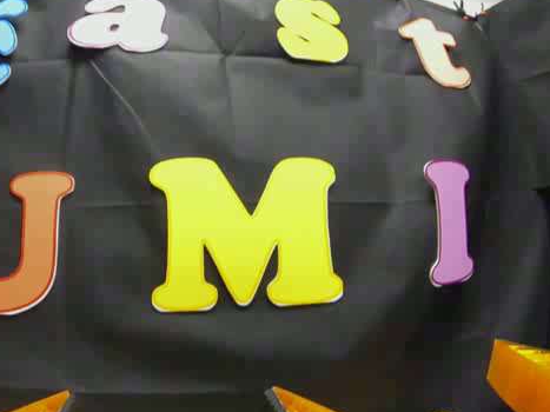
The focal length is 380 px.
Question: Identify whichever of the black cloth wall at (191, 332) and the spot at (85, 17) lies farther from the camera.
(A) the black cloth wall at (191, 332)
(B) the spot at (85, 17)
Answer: (B) the spot at (85, 17)

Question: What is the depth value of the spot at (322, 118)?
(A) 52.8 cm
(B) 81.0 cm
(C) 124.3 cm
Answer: (B) 81.0 cm

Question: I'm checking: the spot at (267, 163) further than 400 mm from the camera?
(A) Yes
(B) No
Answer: (A) Yes

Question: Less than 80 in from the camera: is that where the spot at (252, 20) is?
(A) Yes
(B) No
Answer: (A) Yes

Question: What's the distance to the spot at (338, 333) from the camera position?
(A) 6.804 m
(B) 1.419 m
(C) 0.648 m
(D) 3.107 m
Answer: (C) 0.648 m

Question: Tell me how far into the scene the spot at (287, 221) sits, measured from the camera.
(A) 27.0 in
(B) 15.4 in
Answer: (A) 27.0 in

